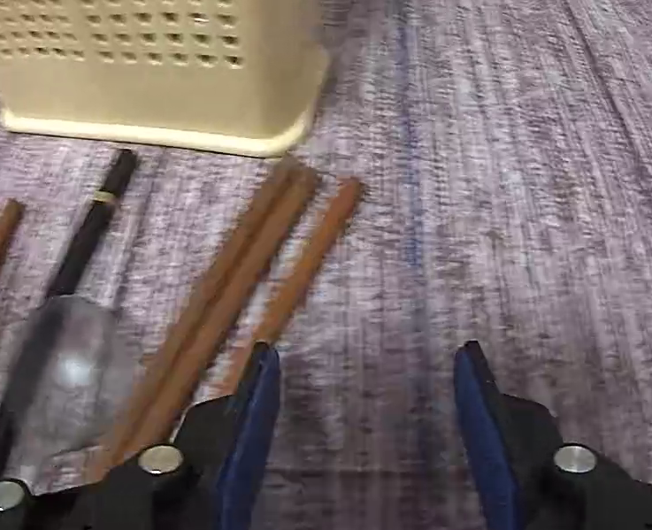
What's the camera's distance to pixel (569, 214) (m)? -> Pixel (569, 214) sits about 0.158 m away.
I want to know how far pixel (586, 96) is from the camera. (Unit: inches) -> Estimated at 7.4 in.
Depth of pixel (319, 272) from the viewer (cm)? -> 15.2 cm.
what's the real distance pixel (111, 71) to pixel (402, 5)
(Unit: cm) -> Around 13.5 cm, point to point.
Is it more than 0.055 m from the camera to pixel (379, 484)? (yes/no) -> Yes.
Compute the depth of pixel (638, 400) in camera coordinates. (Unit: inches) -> I'd say 4.9 in.
